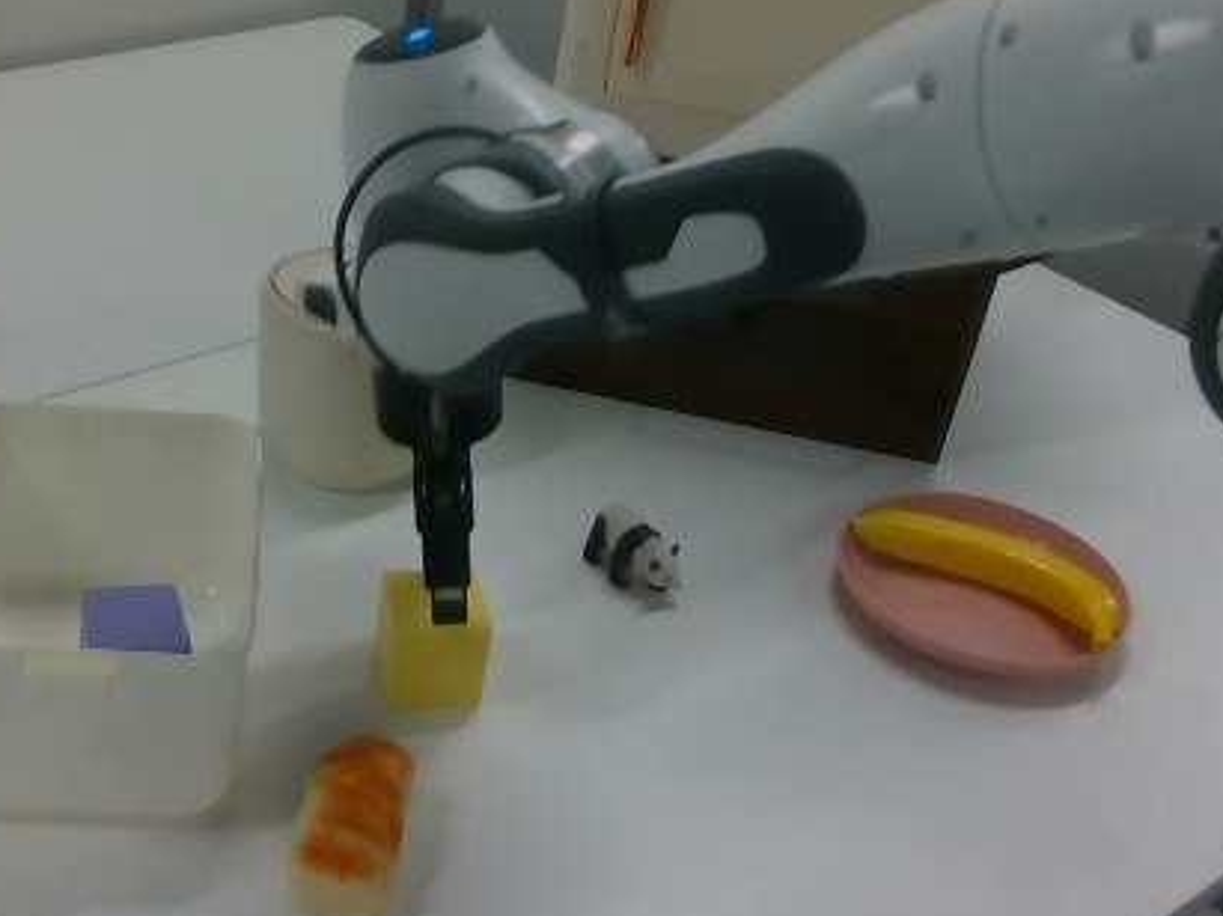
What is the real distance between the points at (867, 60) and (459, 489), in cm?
38.4
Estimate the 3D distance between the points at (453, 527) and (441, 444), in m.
0.047
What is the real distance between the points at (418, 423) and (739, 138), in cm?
32.0
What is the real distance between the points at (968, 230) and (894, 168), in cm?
3.9
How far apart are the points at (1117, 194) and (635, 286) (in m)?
0.194
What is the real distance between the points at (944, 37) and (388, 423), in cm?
41.5
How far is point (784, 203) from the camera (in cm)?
72.0
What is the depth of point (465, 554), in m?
1.020
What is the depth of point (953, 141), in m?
0.695
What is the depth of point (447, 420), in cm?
101.0
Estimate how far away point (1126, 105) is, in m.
0.650
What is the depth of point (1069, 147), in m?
0.667
